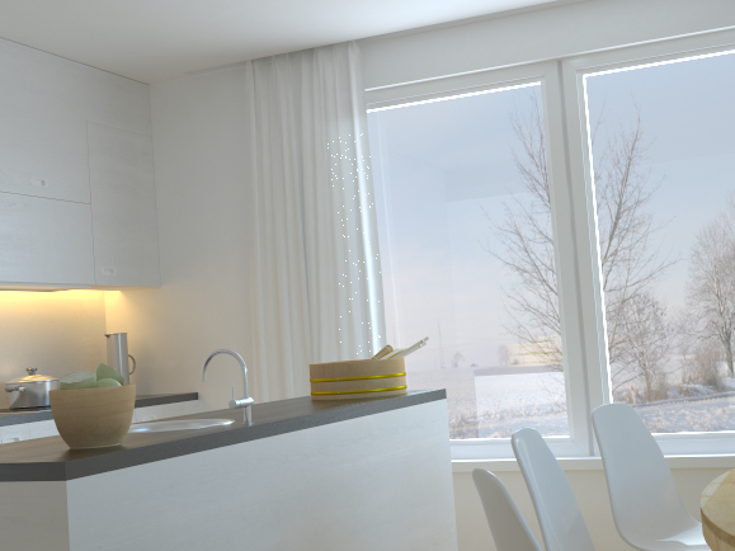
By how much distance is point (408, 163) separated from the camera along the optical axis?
229 inches

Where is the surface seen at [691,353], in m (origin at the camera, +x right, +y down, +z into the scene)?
(1.49, 0.36, 5.24)

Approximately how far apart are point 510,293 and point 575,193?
1.92 ft

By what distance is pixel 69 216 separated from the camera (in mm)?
5577

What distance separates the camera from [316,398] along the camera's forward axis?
431 cm

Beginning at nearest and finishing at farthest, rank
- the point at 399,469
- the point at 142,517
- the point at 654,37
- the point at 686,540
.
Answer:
1. the point at 142,517
2. the point at 686,540
3. the point at 399,469
4. the point at 654,37

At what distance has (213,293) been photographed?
20.1 feet

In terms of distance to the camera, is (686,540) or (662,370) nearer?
(686,540)

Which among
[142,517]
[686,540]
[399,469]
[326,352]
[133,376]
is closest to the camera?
[142,517]

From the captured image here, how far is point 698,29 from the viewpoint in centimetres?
517

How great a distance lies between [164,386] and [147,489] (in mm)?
3731

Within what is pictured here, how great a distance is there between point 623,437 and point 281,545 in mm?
1245

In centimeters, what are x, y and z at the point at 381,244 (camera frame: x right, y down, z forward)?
(7, -16, 586)

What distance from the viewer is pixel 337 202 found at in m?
5.77

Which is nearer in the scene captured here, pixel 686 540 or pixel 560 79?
pixel 686 540

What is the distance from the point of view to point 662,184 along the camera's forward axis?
5311 millimetres

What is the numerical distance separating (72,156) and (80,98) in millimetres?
329

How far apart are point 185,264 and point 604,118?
2.39 meters

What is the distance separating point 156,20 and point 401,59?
129 centimetres

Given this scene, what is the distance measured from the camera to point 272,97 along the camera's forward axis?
597 cm

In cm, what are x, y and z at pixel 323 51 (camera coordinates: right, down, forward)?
(-23, -117, 585)

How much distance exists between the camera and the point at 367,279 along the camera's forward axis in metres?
5.70

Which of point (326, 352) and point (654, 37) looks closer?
point (654, 37)
